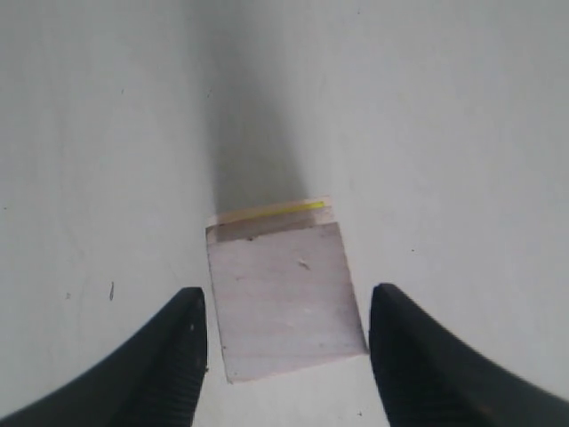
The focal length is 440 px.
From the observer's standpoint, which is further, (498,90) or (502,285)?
(498,90)

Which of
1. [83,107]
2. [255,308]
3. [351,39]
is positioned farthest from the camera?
[351,39]

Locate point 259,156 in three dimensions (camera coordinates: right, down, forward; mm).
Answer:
(-21, -34, 373)

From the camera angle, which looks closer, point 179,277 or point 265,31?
point 179,277

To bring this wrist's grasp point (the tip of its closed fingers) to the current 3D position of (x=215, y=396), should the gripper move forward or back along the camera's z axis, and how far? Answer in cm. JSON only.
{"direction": "forward", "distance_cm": 21.1}

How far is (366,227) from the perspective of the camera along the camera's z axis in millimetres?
364

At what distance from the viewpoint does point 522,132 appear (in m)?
0.39

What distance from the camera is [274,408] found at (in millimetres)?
331

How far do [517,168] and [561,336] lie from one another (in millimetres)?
141

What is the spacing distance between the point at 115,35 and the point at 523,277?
404 millimetres

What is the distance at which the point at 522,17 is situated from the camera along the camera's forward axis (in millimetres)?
418

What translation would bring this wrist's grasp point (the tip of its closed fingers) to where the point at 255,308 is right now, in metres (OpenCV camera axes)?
(-0.009, -0.003, 0.002)

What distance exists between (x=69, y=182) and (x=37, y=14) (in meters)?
0.16

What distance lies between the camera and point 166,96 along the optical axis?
15.00 inches

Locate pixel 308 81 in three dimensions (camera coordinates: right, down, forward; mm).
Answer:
(23, -102, 391)

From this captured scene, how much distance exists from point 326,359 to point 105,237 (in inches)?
11.07

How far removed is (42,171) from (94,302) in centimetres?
11.7

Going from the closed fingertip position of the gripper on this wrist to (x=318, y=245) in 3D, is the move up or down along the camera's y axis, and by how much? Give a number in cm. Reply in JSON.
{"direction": "up", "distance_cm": 2.0}

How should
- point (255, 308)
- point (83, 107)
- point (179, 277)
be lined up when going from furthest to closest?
1. point (83, 107)
2. point (179, 277)
3. point (255, 308)

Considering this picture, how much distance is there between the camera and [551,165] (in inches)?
15.19

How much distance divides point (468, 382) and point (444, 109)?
355 millimetres

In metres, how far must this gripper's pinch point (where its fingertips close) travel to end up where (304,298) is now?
0.007

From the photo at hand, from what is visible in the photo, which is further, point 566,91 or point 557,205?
point 566,91

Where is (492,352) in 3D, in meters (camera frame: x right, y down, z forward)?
(0.164, 0.123, 0.347)

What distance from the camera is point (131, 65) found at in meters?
0.39

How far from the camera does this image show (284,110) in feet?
1.26

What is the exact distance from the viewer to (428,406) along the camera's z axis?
80 millimetres
